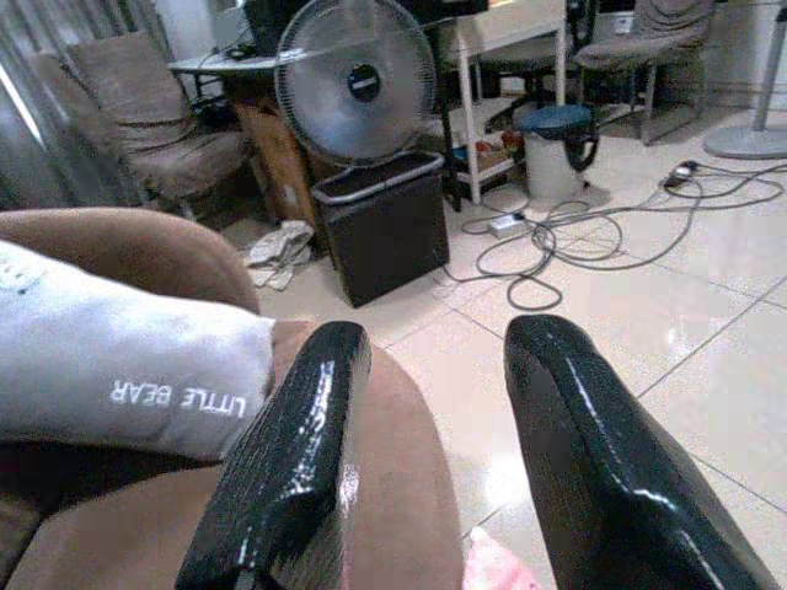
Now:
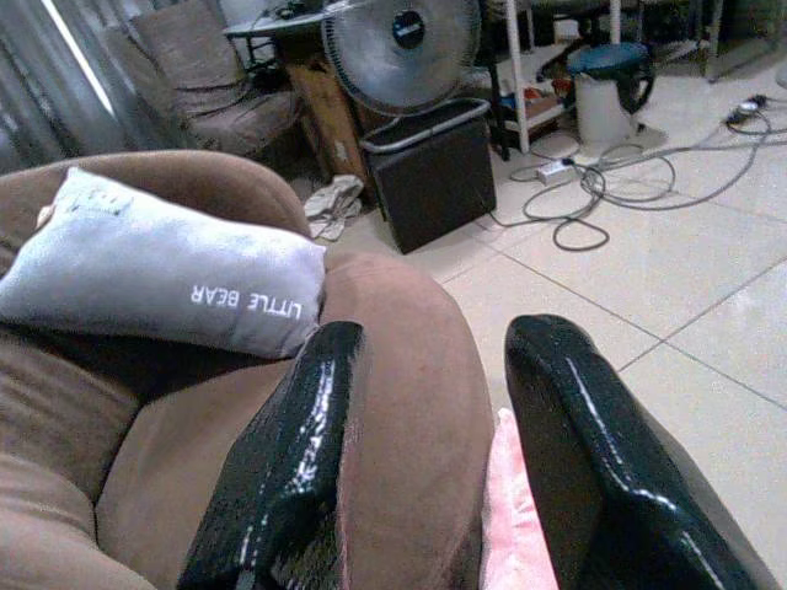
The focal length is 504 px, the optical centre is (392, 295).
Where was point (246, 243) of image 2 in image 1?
[181, 327]
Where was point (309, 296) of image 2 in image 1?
[254, 388]
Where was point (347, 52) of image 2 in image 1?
[300, 100]
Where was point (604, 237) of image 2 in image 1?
[557, 297]
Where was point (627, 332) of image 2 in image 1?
hidden
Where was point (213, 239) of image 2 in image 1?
[142, 322]
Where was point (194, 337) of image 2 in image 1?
[114, 440]
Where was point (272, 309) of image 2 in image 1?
[210, 405]
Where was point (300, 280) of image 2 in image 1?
[244, 369]
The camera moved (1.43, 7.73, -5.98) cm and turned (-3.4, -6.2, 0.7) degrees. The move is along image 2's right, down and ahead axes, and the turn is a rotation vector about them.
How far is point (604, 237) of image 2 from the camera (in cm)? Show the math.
In image 1: (557, 297)
Lens distortion: small
Corrected for the turn = (557, 297) rotated by (3.4, 6.2, -0.7) degrees = (620, 264)
Shift in y = 264 - 237 = 27 px
Pixels from centre = 264 - 295 = -31 px
Depth = (focal length * move down - pixels from centre * move ahead) / shift = (504 * 7.73 - (-31) * (-5.98)) / 27 = (3895.92 - 185.38) / 27 = 3710.54 / 27 = 137.4 cm
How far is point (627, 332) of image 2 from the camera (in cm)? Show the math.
In image 1: hidden, so can't triangulate
Estimated depth: about 110.8 cm
